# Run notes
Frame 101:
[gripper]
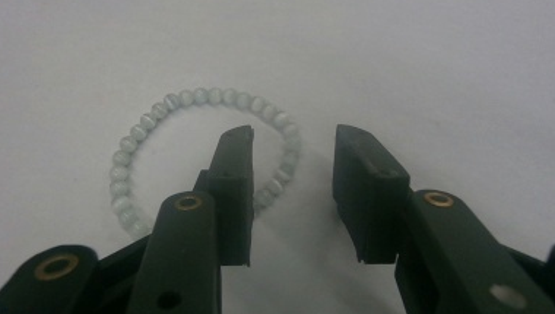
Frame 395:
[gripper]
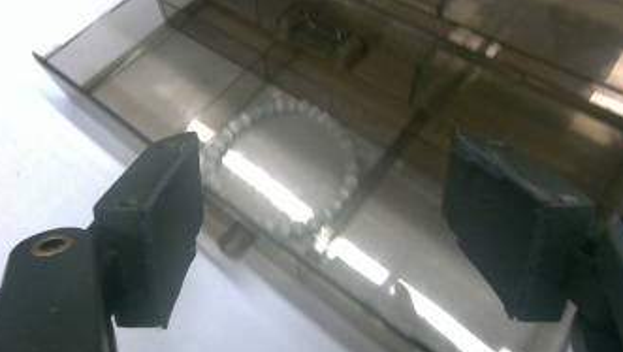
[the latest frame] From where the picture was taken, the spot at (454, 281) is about 5.9 in away.
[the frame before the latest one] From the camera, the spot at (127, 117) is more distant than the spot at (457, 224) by 2.2 in.
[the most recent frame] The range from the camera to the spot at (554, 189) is 3.0 in.
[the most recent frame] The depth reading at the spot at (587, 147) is 4.5 in.
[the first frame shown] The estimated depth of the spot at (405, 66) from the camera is 5.3 in.
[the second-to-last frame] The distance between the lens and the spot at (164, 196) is 4.4 in.
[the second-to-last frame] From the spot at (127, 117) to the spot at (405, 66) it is 4.6 in.
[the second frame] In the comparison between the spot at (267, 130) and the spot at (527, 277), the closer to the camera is the spot at (527, 277).
